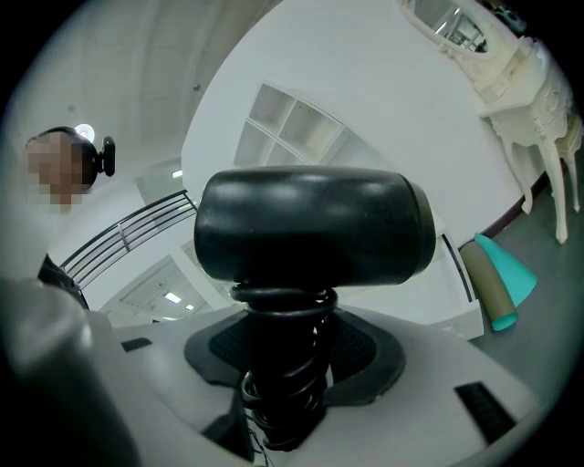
The spot at [314, 223] — depth?

6.8 cm

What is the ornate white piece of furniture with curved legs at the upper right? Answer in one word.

Table

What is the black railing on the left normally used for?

Stopping people from falling

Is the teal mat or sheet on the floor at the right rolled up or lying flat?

It is at least partly rolled up.

